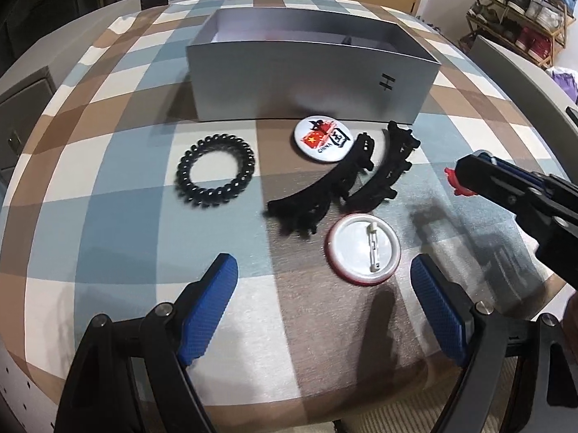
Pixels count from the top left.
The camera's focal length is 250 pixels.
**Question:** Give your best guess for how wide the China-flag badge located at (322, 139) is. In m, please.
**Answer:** 0.041 m.

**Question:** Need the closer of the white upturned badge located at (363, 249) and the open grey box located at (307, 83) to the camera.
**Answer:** The white upturned badge.

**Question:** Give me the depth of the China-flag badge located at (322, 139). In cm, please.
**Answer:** 17.1 cm.

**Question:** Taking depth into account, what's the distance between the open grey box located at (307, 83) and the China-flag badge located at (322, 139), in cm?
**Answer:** 4.1 cm.

